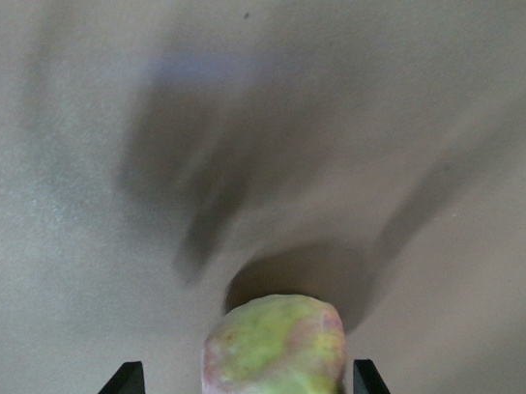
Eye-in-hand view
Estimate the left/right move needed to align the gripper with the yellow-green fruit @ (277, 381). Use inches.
Right: 0.5 inches
